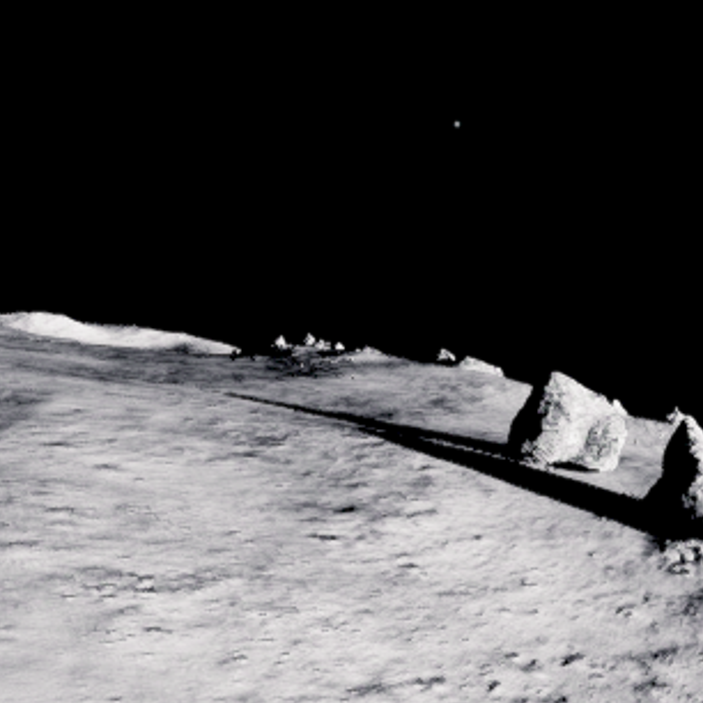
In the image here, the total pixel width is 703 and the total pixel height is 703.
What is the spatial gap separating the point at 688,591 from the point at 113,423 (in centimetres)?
2748

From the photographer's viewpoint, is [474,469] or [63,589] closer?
[63,589]

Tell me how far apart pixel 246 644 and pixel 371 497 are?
15159mm

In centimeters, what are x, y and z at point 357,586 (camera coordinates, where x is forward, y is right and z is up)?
(2462, 24, -828)

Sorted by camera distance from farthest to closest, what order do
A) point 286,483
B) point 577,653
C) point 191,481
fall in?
1. point 286,483
2. point 191,481
3. point 577,653

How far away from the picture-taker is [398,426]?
5965cm

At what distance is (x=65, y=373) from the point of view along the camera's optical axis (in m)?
52.9

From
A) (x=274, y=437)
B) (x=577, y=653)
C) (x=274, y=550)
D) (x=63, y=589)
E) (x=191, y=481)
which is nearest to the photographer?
(x=63, y=589)

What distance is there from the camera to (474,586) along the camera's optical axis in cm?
2666

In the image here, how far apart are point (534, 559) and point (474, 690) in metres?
11.5

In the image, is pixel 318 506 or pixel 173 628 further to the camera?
pixel 318 506

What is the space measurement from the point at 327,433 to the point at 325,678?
2770 centimetres

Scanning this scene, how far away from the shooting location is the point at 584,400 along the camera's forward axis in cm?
4849

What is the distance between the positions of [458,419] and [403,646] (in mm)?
50609

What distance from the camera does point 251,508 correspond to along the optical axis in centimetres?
2907

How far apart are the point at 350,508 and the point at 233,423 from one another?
12.5 meters

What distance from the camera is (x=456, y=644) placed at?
22.2 meters

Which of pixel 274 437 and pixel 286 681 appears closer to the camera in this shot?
pixel 286 681

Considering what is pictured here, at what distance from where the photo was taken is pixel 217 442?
1464 inches

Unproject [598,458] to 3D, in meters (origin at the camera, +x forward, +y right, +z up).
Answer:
(46.78, 16.45, -7.28)

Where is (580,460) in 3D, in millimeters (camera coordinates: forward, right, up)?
(47064, 15293, -7468)

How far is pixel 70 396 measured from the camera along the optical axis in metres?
40.3

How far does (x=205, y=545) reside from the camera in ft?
81.0
